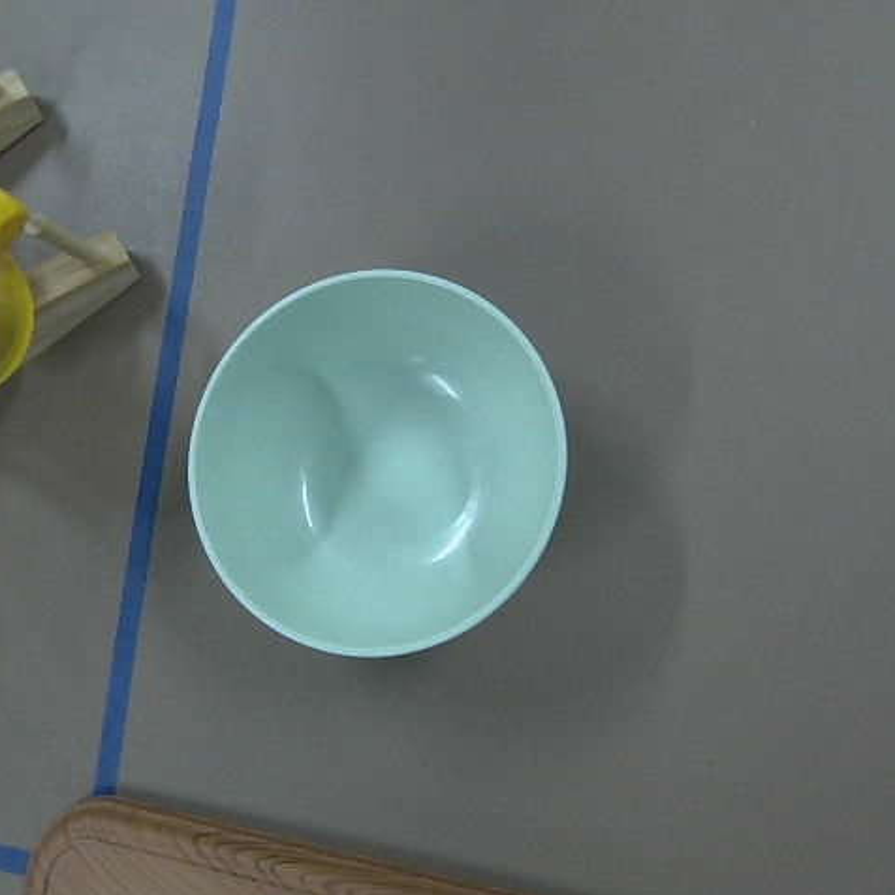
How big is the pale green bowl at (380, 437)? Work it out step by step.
Physical span ~ 13.4 cm
Opposite edges: (377, 271), (377, 655)
Span in pixels = 655 - 271 = 384 px
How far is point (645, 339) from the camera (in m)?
0.35
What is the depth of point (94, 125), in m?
0.41
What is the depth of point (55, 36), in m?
0.43
